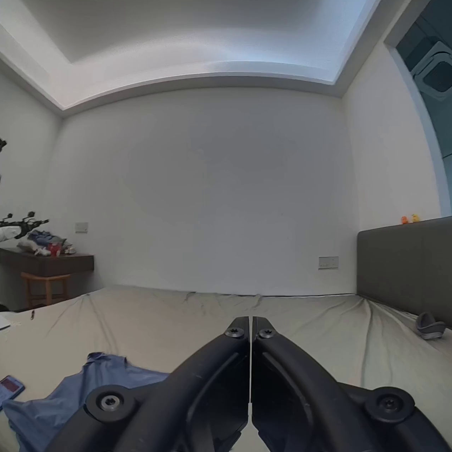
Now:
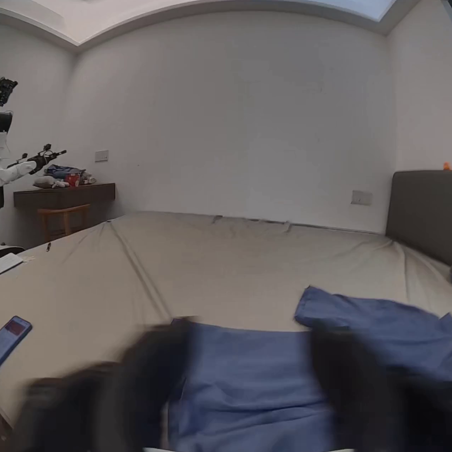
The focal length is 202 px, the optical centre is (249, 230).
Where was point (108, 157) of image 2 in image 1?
[88, 229]
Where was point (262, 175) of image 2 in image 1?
[231, 252]
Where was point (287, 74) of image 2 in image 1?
[251, 152]
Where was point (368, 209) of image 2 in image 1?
[336, 272]
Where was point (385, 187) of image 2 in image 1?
[350, 248]
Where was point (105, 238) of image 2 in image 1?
[84, 313]
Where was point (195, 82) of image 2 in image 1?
[168, 162]
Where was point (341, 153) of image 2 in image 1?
[305, 223]
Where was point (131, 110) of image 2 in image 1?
[110, 185]
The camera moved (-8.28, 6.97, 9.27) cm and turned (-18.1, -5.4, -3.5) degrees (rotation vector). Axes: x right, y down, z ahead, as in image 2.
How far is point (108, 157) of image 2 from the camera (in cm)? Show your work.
Same point in image 1: (88, 229)
Lens distortion: too large to triangulate
Depth by eye ≈ 142.8 cm
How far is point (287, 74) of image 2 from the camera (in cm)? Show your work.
Same point in image 1: (251, 152)
Lens distortion: too large to triangulate
Depth by eye ≈ 120.6 cm
